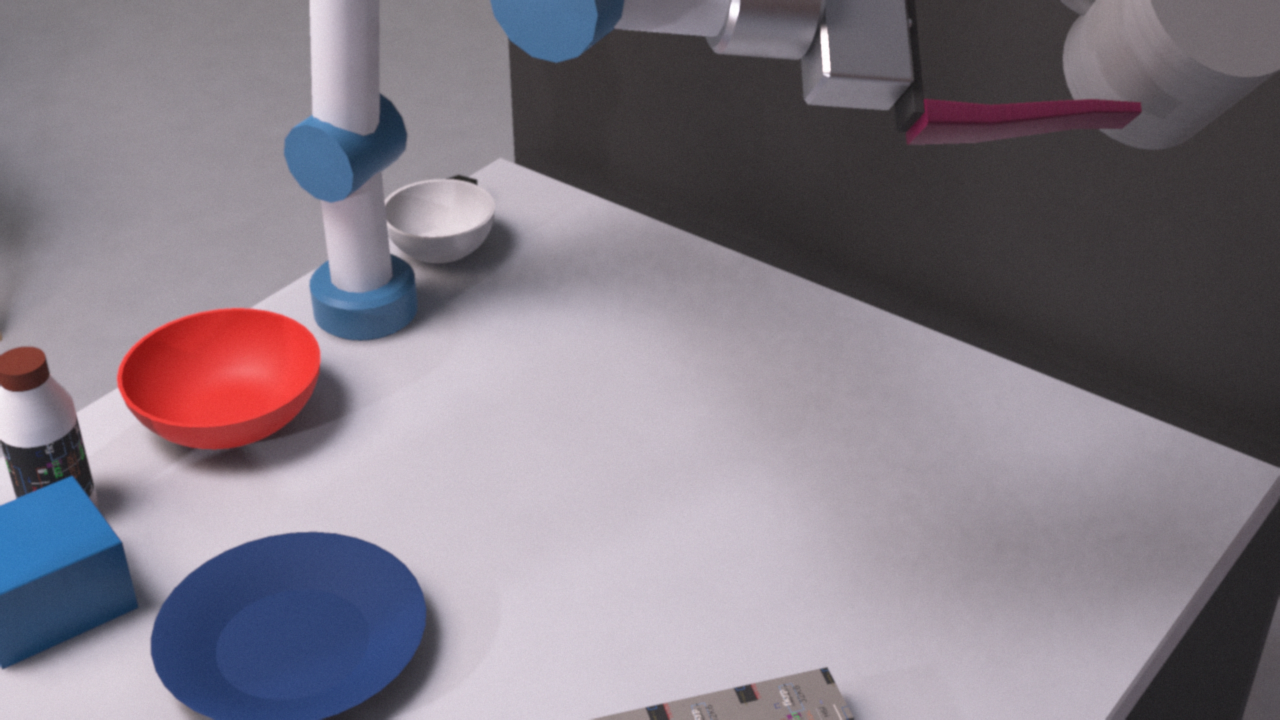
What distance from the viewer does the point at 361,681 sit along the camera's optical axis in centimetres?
98.4

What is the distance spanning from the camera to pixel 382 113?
3.964ft

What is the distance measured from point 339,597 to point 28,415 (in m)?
0.22

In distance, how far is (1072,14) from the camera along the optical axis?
3.681 feet

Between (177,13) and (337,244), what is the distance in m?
2.55

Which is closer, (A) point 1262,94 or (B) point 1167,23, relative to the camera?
(B) point 1167,23

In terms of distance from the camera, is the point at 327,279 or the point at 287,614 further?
the point at 327,279

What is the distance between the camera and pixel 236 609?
1040 mm

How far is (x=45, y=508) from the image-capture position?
103.9cm

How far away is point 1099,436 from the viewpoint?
1.18m

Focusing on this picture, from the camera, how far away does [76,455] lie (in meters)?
1.08

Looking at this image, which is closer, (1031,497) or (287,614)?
(287,614)

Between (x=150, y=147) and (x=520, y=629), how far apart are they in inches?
91.48

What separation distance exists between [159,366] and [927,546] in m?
0.55

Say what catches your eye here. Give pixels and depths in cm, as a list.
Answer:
- plate (288, 628): 102.9 cm

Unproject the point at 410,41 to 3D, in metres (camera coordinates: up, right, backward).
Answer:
(0.649, -0.468, -3.486)

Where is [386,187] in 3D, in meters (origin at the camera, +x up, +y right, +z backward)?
(0.304, -0.447, -3.017)

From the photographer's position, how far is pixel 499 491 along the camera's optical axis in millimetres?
1136
